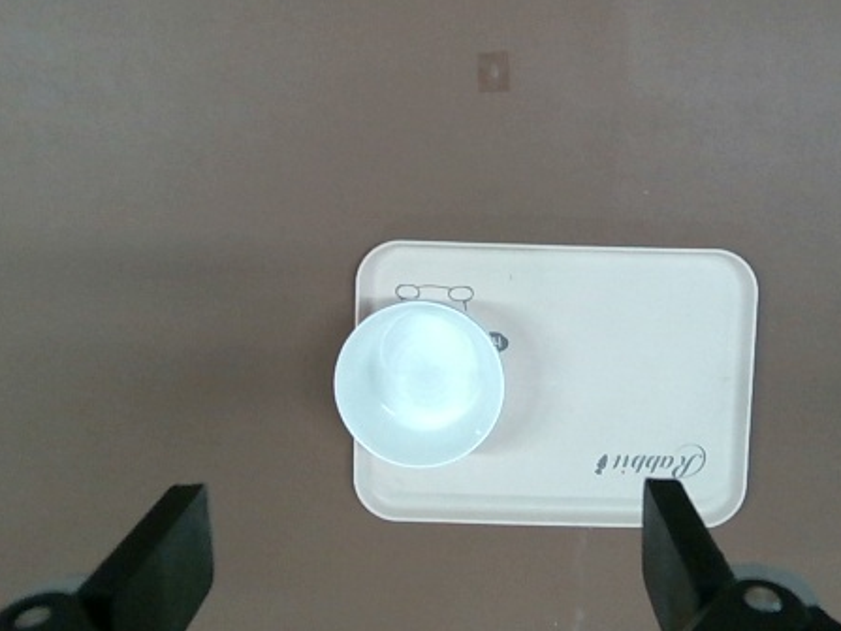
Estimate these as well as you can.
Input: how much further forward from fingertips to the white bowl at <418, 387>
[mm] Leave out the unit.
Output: 380
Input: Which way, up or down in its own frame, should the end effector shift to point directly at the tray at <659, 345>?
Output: down
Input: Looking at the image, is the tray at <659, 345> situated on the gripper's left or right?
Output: right
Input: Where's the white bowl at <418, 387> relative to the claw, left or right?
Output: left
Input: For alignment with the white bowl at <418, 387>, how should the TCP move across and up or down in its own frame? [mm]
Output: left by 34 / down by 98
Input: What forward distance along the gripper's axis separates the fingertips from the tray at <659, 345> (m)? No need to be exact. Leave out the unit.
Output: 0.39
